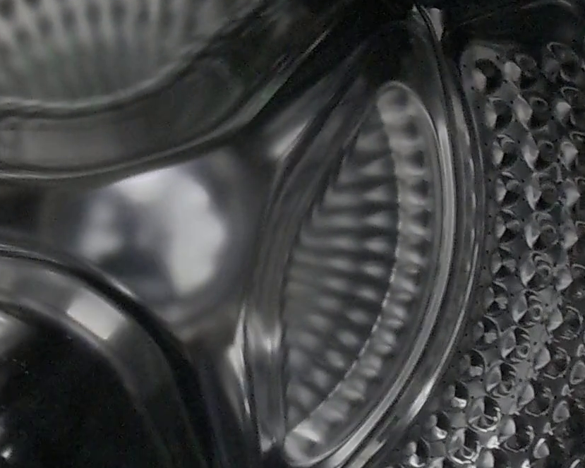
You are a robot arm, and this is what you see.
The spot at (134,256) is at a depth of seventeen centimetres.
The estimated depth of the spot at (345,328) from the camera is twenty-seven centimetres.
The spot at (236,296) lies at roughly twenty centimetres from the camera.
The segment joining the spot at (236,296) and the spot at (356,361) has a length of thirteen centimetres.
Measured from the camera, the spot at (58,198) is fifteen centimetres away.
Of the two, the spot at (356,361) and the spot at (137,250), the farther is the spot at (356,361).
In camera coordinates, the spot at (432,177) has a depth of thirty centimetres.
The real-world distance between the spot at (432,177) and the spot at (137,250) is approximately twenty-three centimetres.
